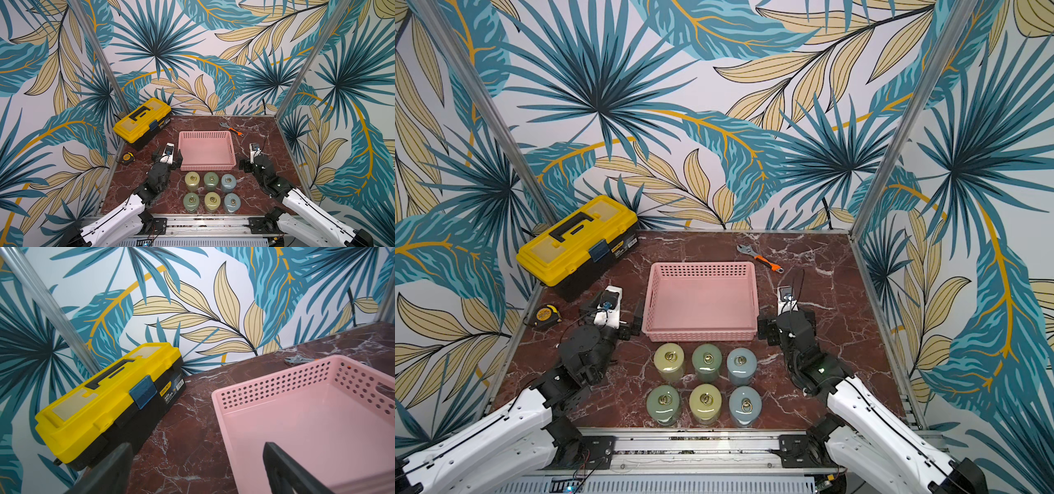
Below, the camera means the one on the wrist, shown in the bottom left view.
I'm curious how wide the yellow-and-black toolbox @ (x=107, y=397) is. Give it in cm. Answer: Maybe 22.5 centimeters.
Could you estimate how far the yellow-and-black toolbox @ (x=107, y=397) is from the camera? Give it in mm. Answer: Looks like 292 millimeters.
